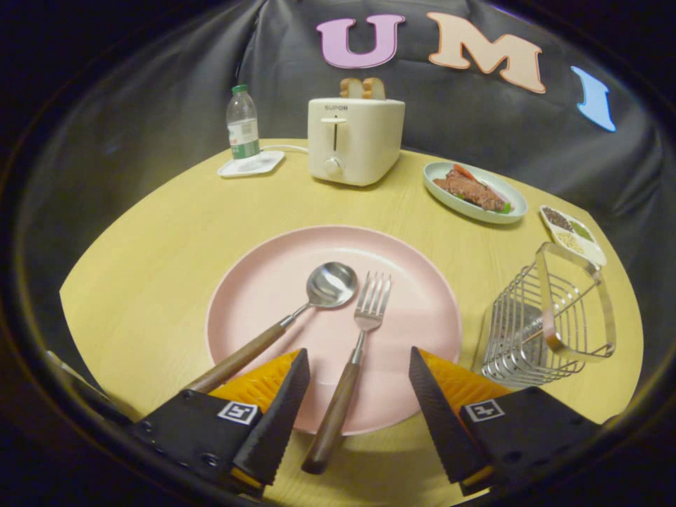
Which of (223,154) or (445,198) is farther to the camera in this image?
(223,154)

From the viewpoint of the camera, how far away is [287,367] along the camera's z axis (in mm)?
117

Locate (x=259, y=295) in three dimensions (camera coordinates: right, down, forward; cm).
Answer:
(-7.5, 4.4, 20.6)

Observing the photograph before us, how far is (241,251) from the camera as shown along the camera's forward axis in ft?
0.880

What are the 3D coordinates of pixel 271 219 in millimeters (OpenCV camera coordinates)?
(-94, -55, 314)

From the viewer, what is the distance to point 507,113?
0.373m

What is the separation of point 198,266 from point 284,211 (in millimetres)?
150

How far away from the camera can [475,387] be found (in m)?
0.076

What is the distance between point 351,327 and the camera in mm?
186

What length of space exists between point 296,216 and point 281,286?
0.453 feet

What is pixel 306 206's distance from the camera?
0.333 m

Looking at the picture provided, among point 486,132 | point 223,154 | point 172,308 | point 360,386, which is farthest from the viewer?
point 223,154

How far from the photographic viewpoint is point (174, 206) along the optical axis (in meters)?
0.368

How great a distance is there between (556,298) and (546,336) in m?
0.200

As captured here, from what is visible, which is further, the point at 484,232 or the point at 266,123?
the point at 266,123

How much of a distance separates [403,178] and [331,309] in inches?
12.77

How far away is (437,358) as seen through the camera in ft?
0.384

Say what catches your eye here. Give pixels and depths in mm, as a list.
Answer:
- pink plate [260,282]: 215 mm
